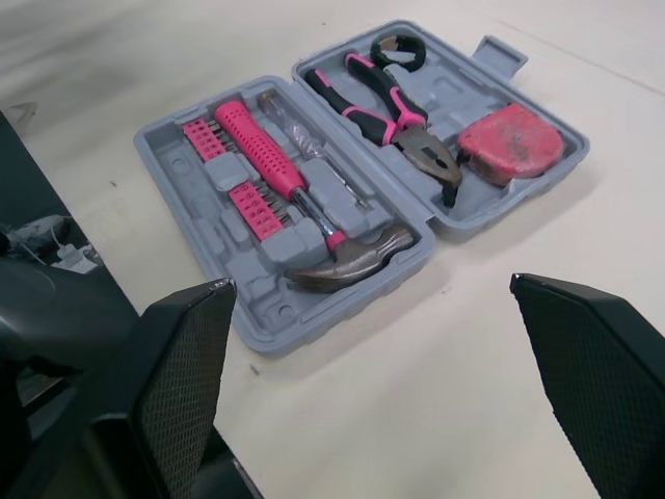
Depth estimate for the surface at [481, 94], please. approximately 0.309 metres
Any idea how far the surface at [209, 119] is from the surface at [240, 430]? approximately 0.226 metres
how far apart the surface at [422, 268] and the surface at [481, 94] approximately 0.156 metres
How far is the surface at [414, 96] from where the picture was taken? approximately 0.309 metres
